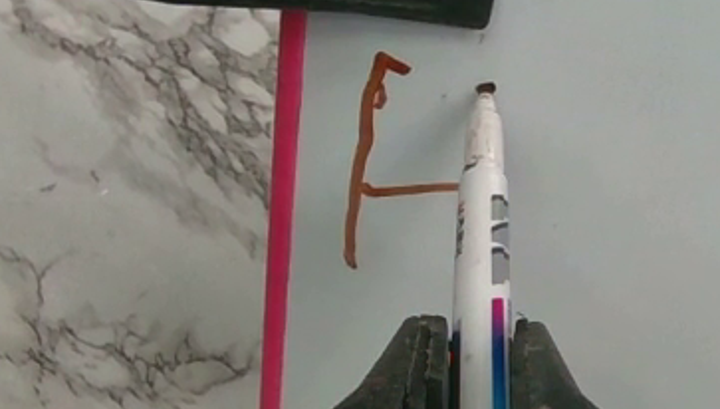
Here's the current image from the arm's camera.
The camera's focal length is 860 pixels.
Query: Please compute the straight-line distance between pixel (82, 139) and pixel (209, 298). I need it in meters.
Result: Approximately 0.095 m.
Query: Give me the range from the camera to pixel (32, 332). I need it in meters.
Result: That's 0.382 m.
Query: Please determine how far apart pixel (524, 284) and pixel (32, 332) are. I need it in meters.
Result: ~0.237 m
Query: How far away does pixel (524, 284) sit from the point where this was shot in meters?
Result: Roughly 0.228 m.
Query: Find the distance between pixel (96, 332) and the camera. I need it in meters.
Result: Estimated at 0.384 m.
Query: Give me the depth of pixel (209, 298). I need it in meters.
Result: 0.392 m from the camera.
